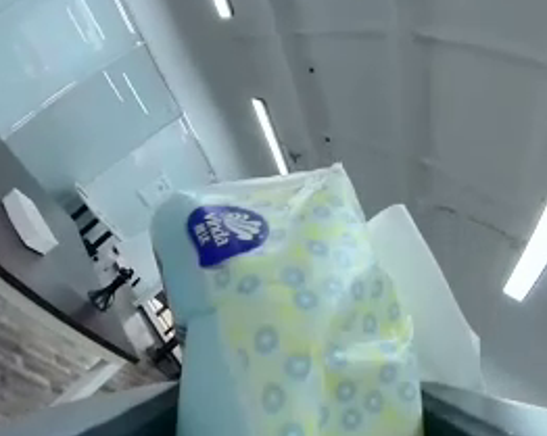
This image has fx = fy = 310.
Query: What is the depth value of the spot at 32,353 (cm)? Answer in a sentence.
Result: From the viewpoint of this photo, the spot at 32,353 is 151 cm away.
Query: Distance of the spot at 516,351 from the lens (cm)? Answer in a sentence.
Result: Looking through the camera, the spot at 516,351 is about 332 cm away.
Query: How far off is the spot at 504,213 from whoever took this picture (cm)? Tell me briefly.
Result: The spot at 504,213 sits 283 cm from the camera.
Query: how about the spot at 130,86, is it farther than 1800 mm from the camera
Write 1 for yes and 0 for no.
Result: 1
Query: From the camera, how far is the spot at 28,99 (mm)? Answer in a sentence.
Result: The z-distance from the camera to the spot at 28,99 is 2827 mm.
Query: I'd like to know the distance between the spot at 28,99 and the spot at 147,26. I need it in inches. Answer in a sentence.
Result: The distance of the spot at 28,99 from the spot at 147,26 is about 61 in.
